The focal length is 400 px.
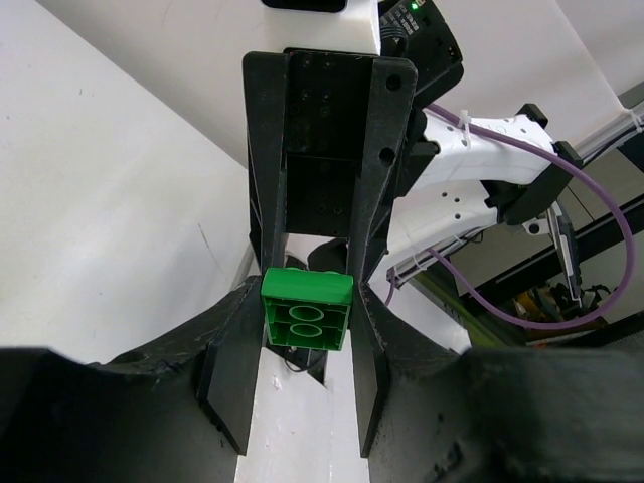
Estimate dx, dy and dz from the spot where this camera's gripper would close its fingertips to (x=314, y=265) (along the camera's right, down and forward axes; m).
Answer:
(-0.005, 0.012, 0.413)

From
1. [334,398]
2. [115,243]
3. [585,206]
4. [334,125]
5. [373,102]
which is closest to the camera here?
[373,102]

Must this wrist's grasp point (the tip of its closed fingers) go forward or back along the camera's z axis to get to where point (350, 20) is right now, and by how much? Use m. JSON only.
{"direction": "forward", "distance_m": 0.042}

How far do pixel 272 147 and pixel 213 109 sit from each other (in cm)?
64.3

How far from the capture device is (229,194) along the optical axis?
69.4cm

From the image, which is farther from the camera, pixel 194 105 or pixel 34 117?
pixel 194 105

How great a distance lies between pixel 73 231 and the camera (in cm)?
45.1

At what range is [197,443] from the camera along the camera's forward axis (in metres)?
0.071

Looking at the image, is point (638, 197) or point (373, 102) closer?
point (373, 102)

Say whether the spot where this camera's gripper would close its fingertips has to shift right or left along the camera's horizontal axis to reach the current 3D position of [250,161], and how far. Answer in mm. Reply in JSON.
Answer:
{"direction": "left", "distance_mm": 32}

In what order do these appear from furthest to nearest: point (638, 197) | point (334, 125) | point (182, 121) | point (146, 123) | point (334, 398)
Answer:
1. point (638, 197)
2. point (182, 121)
3. point (146, 123)
4. point (334, 398)
5. point (334, 125)

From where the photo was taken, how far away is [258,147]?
0.186m

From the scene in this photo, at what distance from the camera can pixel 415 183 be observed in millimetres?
368

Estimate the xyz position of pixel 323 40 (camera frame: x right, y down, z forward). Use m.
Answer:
(0.001, -0.102, 0.197)

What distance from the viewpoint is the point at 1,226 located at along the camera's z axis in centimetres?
39.9

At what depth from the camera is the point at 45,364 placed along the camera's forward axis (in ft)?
0.120

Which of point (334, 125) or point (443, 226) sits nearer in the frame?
point (334, 125)

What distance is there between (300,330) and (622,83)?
0.769 m

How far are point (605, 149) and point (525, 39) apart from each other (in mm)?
240

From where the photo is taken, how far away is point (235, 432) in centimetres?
9.9

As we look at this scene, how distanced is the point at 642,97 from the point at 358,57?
0.710 meters

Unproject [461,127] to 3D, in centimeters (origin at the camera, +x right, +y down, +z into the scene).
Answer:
(13.6, -11.5, 38.4)

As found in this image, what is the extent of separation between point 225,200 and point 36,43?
0.352 metres

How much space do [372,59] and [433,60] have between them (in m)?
0.086

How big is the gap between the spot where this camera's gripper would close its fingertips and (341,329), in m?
0.021

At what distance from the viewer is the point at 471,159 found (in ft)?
1.258

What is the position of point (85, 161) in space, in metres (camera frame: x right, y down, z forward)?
(-0.312, -0.110, 0.516)
